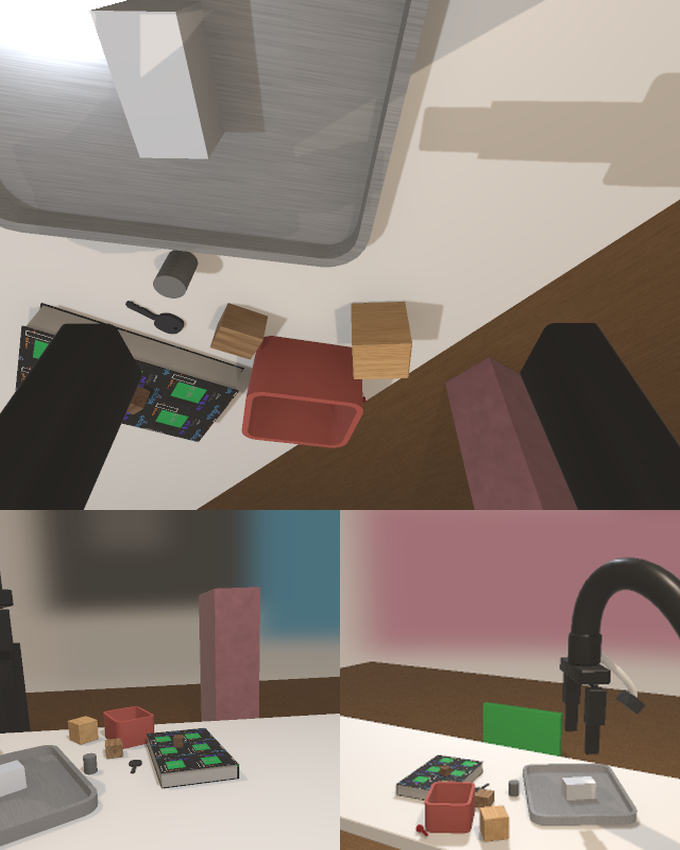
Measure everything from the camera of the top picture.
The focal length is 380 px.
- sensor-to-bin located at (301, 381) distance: 12.5 in.
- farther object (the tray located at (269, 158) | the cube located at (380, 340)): The cube.
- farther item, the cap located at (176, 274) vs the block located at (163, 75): The cap.
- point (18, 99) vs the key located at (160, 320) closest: Point (18, 99).
